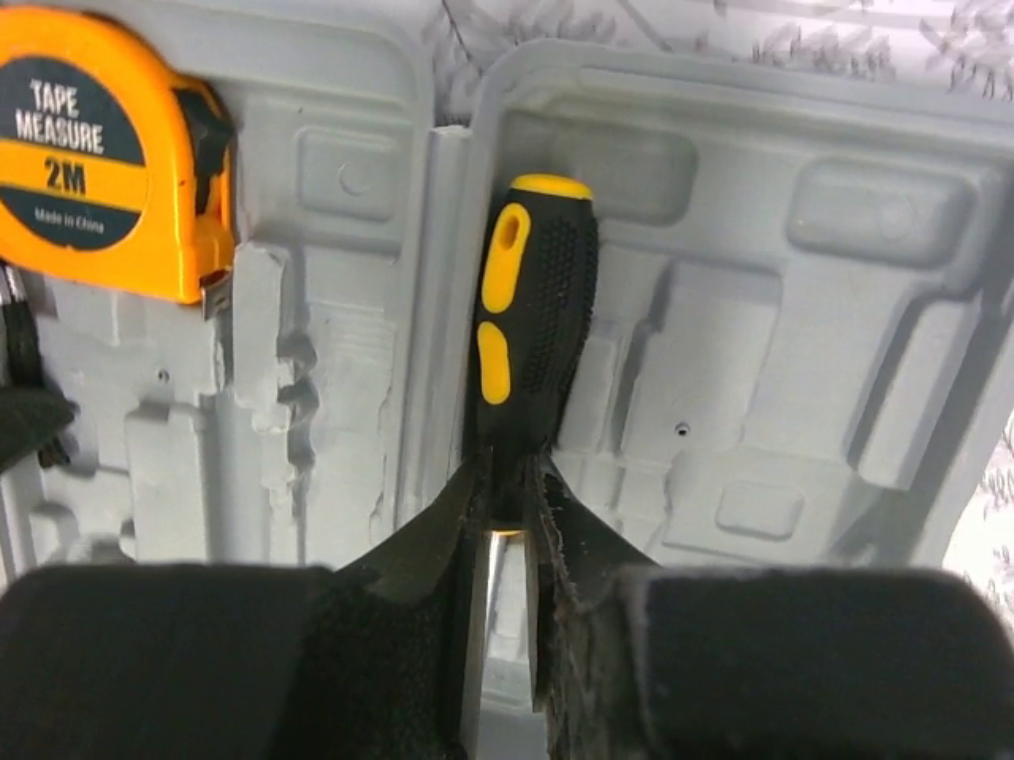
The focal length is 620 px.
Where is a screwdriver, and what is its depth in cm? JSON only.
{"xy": [541, 269], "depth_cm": 12.4}
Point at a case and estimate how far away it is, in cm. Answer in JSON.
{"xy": [794, 399], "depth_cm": 14.5}
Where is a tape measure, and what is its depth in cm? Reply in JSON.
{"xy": [114, 141], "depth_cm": 12.7}
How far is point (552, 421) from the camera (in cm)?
14.0
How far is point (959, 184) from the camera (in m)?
0.13
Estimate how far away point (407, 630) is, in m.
0.05
